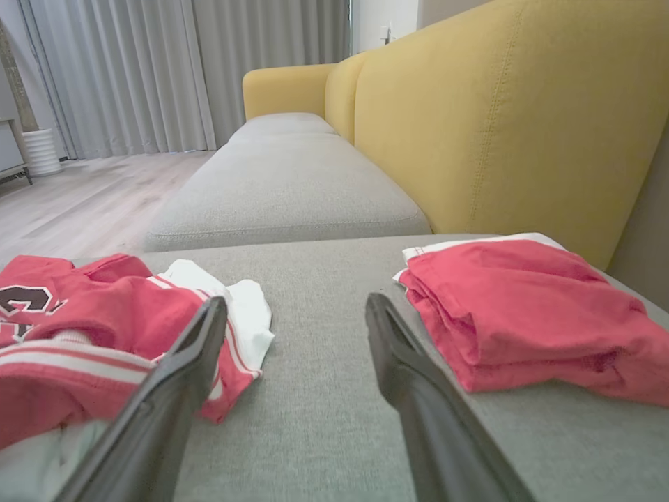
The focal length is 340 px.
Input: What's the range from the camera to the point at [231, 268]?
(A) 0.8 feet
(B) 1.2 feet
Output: (B) 1.2 feet
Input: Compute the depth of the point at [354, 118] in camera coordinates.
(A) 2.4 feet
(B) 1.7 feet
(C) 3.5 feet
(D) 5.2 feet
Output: (D) 5.2 feet
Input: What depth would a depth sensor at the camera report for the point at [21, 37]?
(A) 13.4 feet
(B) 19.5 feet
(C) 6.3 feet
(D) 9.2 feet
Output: (D) 9.2 feet
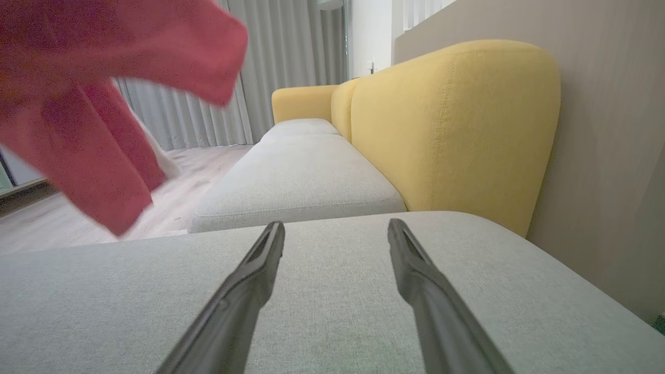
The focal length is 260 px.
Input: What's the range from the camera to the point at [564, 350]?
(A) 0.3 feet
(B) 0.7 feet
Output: (B) 0.7 feet
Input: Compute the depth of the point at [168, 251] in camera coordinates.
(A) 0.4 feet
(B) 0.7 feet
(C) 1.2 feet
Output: (C) 1.2 feet
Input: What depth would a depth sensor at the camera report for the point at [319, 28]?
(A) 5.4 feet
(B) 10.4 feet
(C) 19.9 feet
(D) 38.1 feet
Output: (B) 10.4 feet
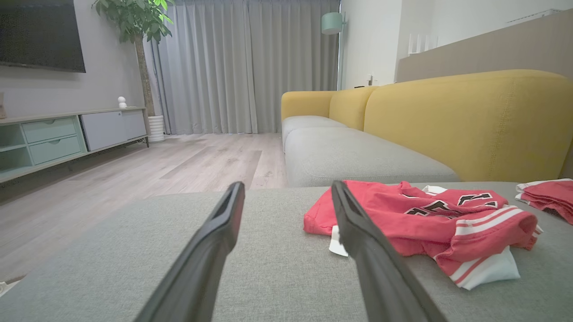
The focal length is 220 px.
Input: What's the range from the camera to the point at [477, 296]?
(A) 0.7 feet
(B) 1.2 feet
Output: (A) 0.7 feet
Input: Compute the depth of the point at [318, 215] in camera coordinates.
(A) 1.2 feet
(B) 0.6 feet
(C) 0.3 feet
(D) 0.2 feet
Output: (A) 1.2 feet
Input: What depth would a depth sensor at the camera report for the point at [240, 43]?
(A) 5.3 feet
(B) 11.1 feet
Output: (B) 11.1 feet
